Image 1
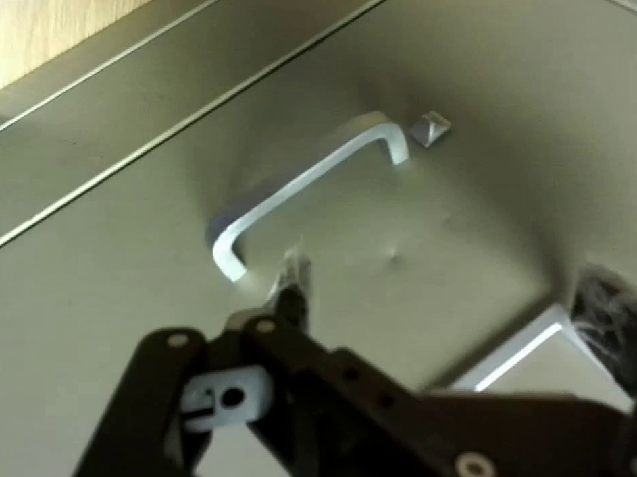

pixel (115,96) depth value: 27.2 cm
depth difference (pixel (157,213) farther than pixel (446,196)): 3.5 cm
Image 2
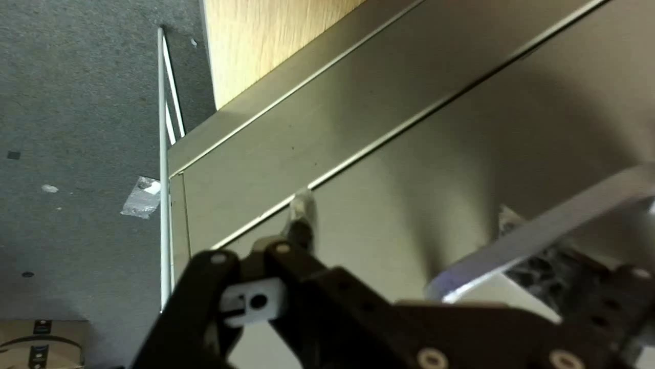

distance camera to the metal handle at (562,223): 11.6 cm
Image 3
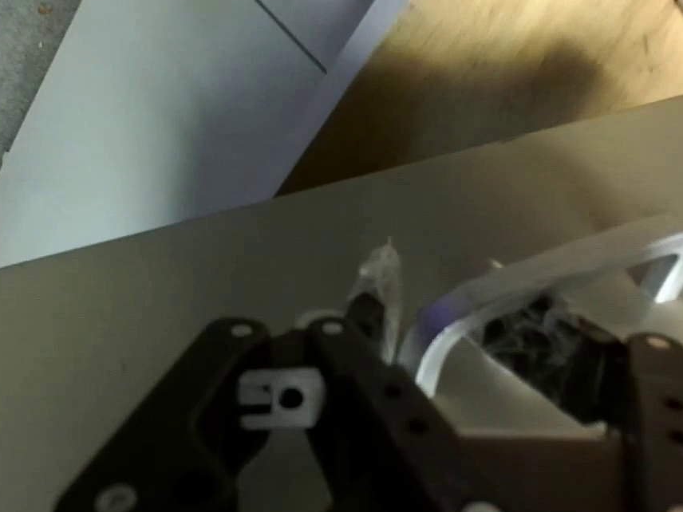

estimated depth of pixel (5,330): 17.2 cm
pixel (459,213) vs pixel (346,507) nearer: Pixel (346,507)
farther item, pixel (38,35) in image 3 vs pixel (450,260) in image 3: Pixel (38,35) in image 3
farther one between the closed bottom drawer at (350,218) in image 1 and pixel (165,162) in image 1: Pixel (165,162) in image 1
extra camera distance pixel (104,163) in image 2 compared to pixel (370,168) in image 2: 109.0 cm
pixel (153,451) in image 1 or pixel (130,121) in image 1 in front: Pixel (153,451) in image 1
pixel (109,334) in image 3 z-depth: 17.2 cm
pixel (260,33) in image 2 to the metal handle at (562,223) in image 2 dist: 21.2 cm
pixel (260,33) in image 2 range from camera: 25.1 cm
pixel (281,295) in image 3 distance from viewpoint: 18.3 cm
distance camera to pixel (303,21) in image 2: 25.2 cm
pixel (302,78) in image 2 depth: 25.0 cm
